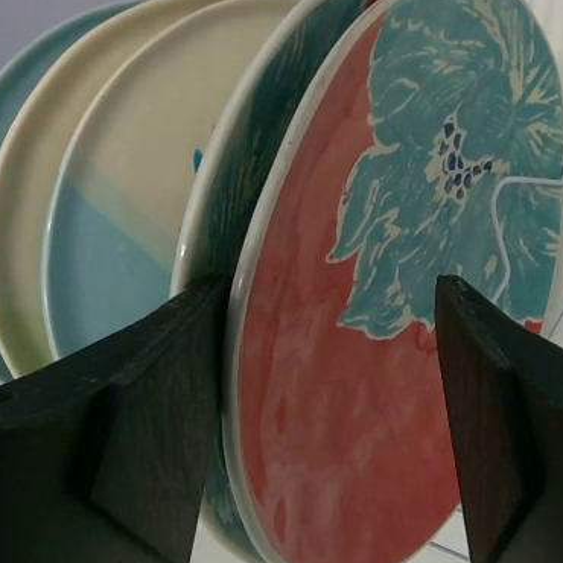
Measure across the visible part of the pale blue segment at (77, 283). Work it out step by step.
Real span ≈ 3.7 cm
Opposite edges: (47, 318), (124, 231)
Span in pixels = √((124 - 47)² + (318 - 231)²) = 116 px
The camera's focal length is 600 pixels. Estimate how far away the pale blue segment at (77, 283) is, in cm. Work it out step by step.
Depth = focal length × real span / span in pixels = 600 × 3.7 / 116 = 19.1 cm
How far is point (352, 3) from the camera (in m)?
0.165
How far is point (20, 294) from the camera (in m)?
0.204
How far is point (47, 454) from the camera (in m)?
0.061
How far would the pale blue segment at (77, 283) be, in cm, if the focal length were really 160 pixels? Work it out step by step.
Depth = focal length × real span / span in pixels = 160 × 3.7 / 116 = 5.1 cm
